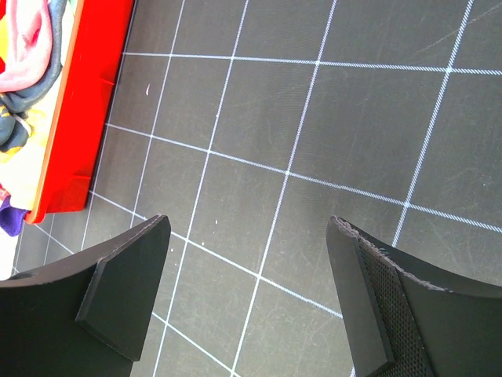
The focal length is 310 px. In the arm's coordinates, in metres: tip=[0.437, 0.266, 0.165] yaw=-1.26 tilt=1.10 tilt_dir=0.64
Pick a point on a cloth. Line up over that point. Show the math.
Cloth: pixel (11, 216)
Spot straight below the gripper: (337, 227)
Gap right in the picture: about -0.428 m
Gap up in the picture: about 0.012 m
Picture right, in the arm's axes = (cos(yaw), sin(yaw)) = (cos(-1.26), sin(-1.26)) = (0.306, -0.952)
Picture up, in the arm's axes = (-sin(yaw), cos(yaw)) = (0.952, 0.306)
Move = gap right * picture right + gap up * picture up = -0.428 * (0.306, -0.952) + 0.012 * (0.952, 0.306) = (-0.120, 0.411) m
Target = tip + move = (0.437, 0.266) + (-0.120, 0.411) = (0.317, 0.677) m
Distance to move = sqrt((-0.120)^2 + 0.411^2) = 0.428 m
Lined up before moving (within 0.02 m)? 0.428 >= 0.02, so no
